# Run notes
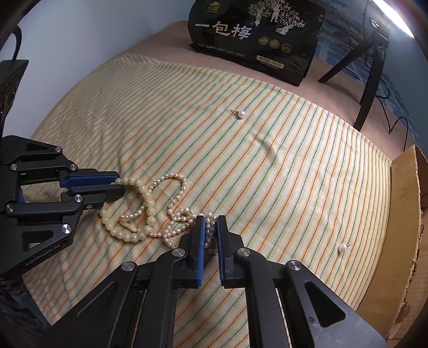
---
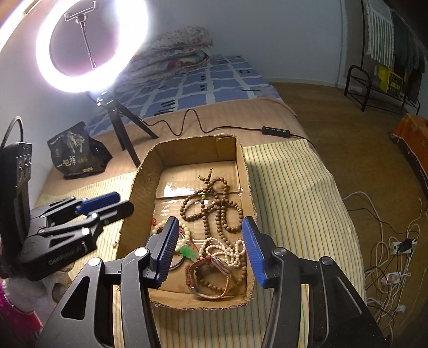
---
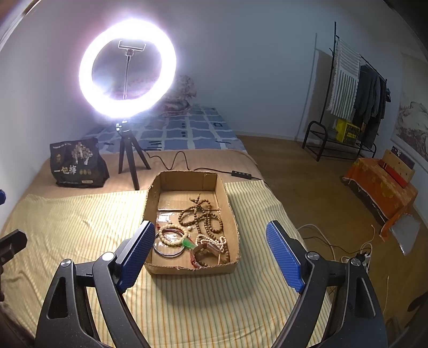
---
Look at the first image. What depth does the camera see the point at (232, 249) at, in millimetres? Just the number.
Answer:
84
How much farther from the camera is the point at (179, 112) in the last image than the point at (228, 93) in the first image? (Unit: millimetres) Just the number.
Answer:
971
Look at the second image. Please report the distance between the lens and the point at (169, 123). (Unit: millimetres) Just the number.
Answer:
476
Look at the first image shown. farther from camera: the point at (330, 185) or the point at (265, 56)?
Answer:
point at (265, 56)
